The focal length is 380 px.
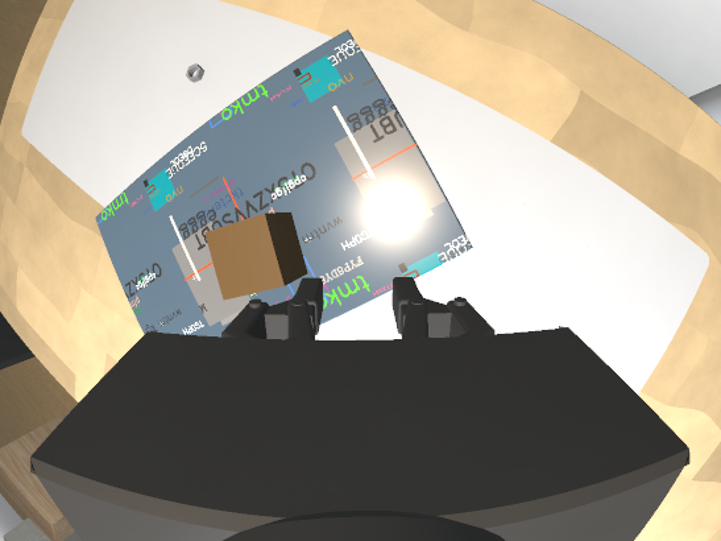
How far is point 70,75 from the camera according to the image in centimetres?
28.4

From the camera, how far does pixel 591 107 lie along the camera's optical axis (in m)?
0.212

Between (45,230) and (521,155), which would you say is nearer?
(521,155)

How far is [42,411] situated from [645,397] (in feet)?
9.138

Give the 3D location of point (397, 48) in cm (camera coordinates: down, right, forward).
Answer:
(-15.2, 2.5, 23.0)

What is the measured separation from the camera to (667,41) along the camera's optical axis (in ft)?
1.329

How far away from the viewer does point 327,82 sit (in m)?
0.173

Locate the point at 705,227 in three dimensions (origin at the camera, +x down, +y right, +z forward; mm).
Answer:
(-25, 265, 206)

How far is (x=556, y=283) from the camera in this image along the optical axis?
0.236 meters

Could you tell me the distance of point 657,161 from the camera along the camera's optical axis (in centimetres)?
20.8

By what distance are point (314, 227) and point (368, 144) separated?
1.90 inches

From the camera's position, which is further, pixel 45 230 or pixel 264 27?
pixel 45 230

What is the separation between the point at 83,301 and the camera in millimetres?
320

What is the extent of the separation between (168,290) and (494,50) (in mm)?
264

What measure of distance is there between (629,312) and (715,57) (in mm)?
539

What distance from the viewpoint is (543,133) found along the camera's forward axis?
22.2 cm

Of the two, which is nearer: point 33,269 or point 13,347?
point 33,269
